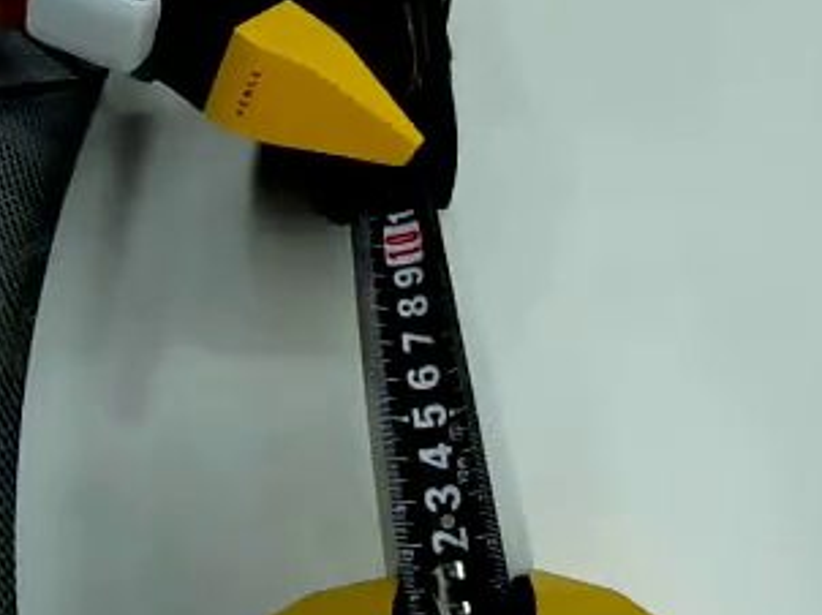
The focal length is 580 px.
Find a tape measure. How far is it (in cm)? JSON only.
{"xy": [453, 580], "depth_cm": 10.5}
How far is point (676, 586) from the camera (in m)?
0.123
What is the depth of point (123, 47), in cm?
11.0
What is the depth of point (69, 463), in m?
0.142
